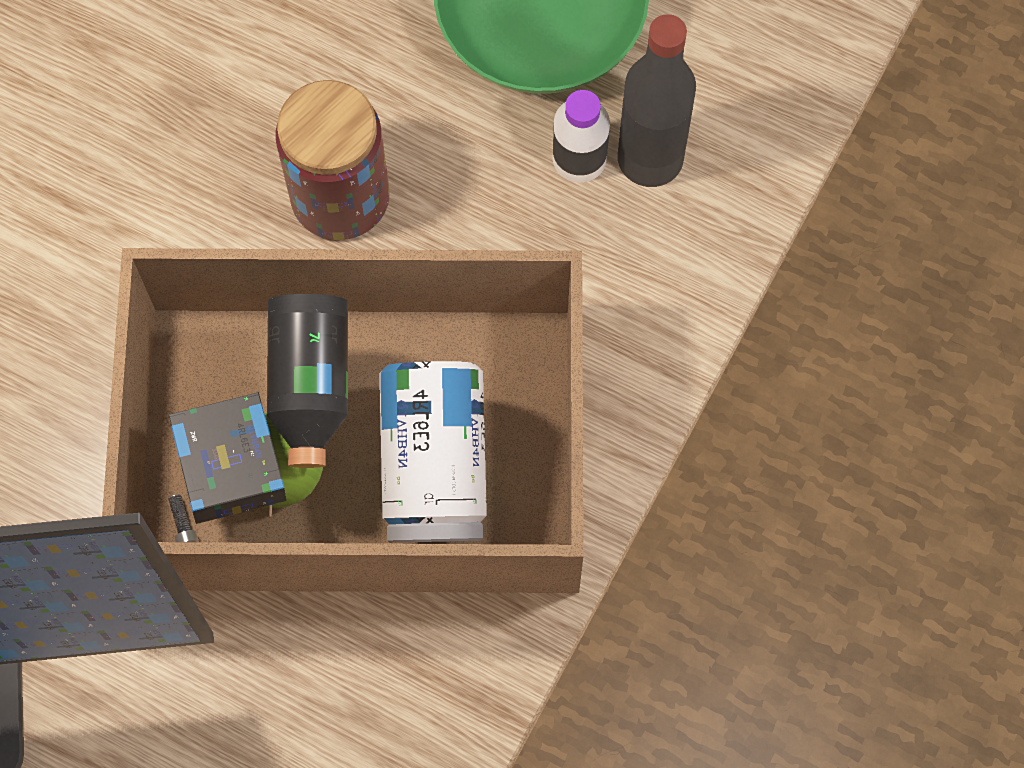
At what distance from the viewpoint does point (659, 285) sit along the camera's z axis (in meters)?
1.851

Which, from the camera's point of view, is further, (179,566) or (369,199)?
(369,199)

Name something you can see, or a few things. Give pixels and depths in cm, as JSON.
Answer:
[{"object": "box", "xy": [227, 458], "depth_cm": 167.4}, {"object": "jar", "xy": [433, 451], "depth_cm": 167.7}]

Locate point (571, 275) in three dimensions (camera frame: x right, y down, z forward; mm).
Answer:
(49, -89, 1725)

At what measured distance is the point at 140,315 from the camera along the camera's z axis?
69.62 inches

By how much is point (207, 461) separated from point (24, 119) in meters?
0.431

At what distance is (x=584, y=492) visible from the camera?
5.865ft

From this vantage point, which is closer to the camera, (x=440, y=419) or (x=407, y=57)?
(x=440, y=419)

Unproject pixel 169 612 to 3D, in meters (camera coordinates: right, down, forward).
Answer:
(-0.253, 0.169, 1.548)

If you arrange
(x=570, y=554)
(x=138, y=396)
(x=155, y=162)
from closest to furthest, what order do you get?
(x=570, y=554)
(x=138, y=396)
(x=155, y=162)

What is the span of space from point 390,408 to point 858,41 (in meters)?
0.585

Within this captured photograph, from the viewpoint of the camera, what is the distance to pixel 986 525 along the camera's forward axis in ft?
8.256

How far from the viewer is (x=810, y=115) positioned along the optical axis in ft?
6.254

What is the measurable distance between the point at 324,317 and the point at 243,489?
152 mm

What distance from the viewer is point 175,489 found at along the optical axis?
178.6 centimetres

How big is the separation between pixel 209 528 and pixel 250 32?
475mm

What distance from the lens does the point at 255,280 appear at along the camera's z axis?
177.4cm

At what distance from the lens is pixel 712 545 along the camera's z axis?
8.231 feet
